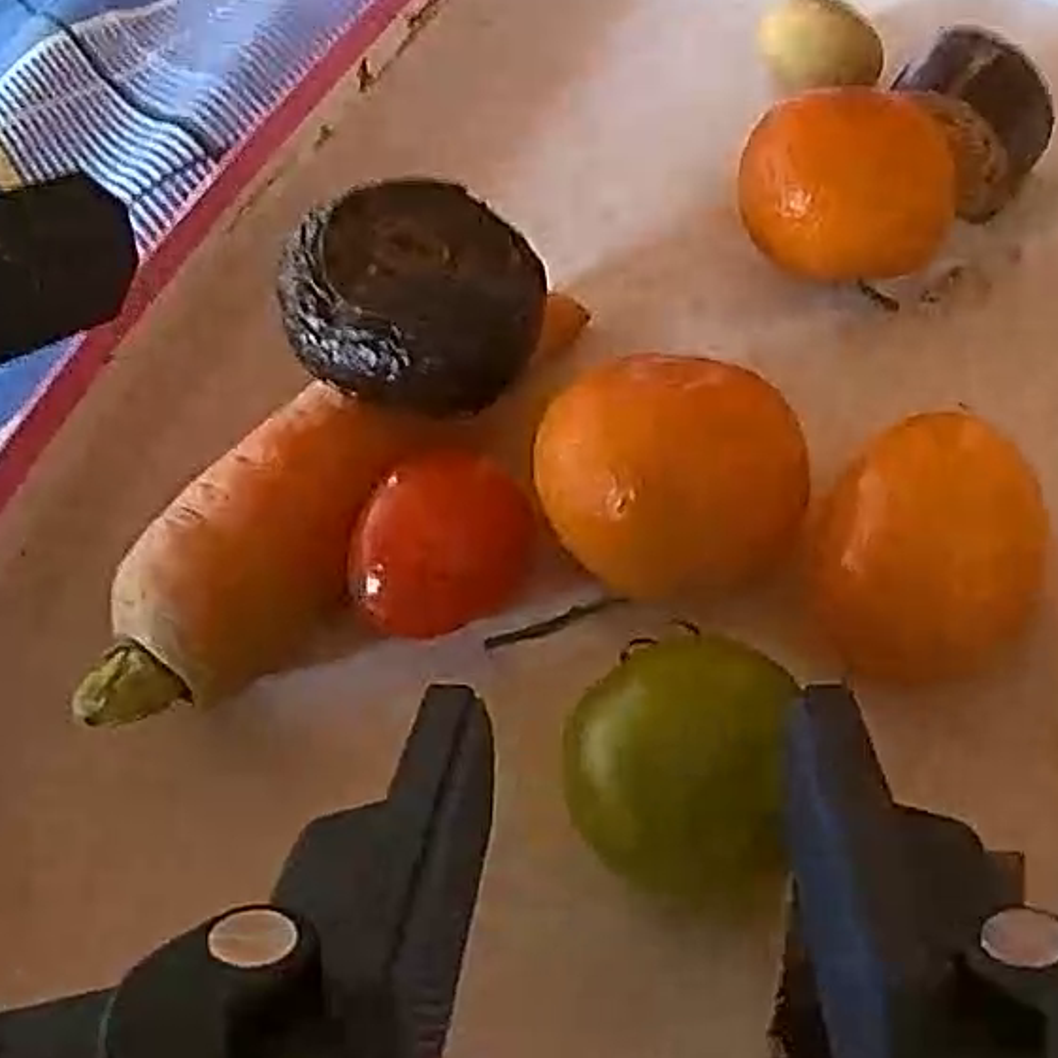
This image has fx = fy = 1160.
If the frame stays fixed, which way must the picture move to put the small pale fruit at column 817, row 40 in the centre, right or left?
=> left
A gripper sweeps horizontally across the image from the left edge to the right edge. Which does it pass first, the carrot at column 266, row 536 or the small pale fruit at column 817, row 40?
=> the carrot
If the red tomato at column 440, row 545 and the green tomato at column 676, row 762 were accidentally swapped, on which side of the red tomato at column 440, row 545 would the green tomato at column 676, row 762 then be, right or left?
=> left
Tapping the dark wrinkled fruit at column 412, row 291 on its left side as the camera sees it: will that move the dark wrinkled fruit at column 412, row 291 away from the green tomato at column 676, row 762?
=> no
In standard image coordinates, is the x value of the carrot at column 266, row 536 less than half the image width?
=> yes
